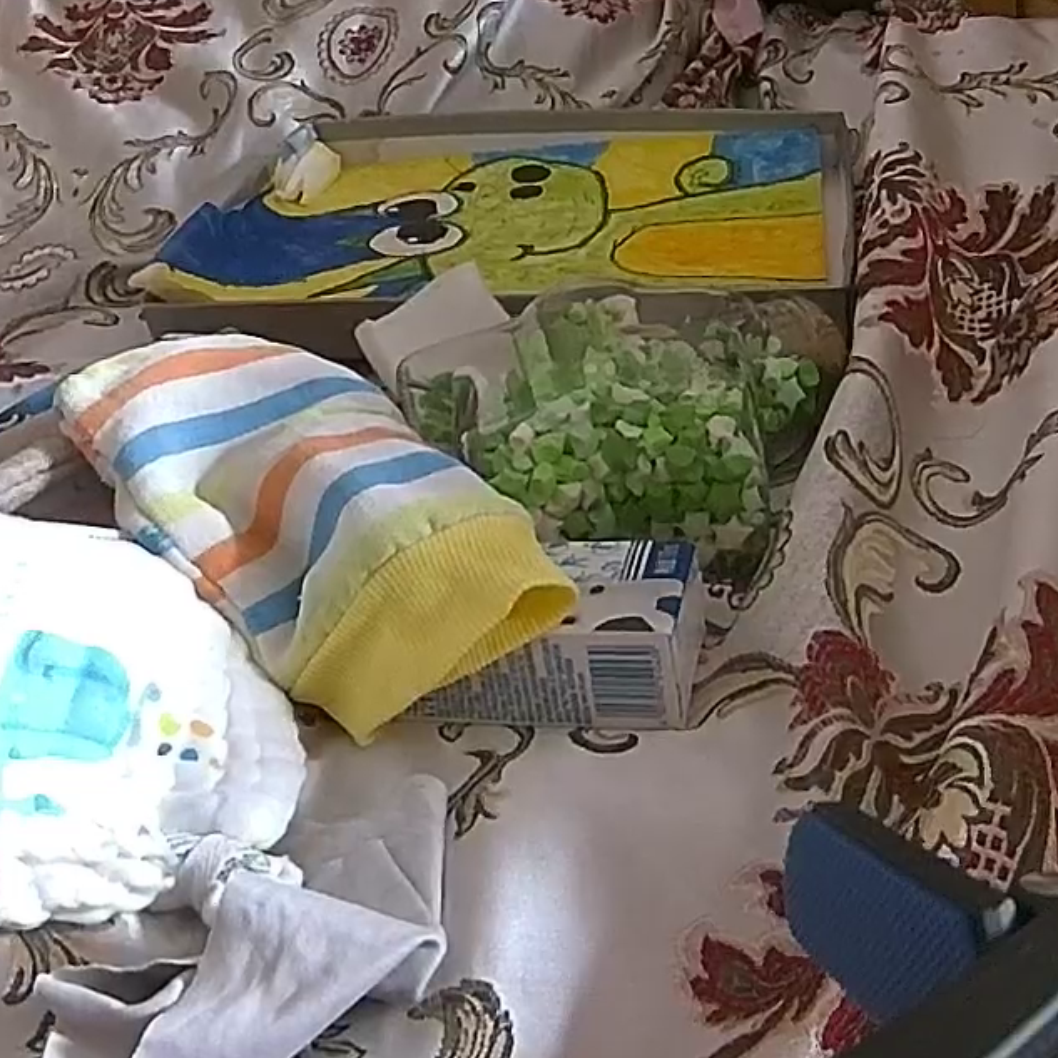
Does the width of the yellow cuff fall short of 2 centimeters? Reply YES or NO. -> NO.
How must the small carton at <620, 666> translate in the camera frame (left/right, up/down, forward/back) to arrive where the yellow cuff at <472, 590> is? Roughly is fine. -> 4 centimeters to the left; 2 centimeters up; 0 centimeters forward.
